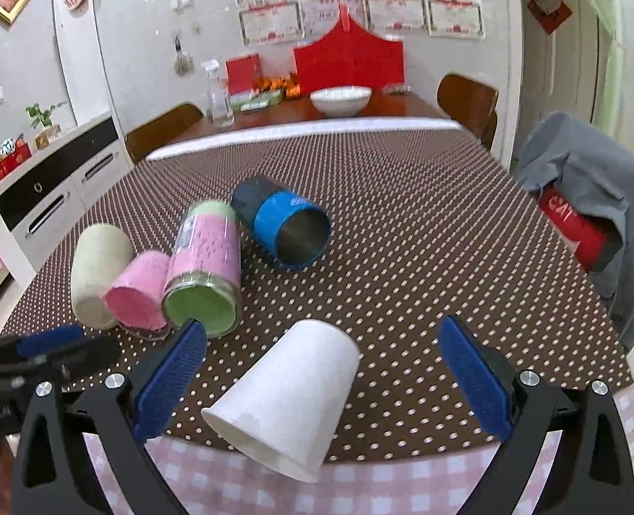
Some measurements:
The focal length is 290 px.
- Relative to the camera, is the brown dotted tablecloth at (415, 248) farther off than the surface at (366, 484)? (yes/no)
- yes
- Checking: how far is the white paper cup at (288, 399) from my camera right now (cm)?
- 13.3 cm
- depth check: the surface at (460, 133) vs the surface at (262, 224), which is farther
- the surface at (460, 133)
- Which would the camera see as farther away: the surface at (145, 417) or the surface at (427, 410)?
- the surface at (427, 410)
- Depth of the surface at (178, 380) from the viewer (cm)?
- 8.8 cm
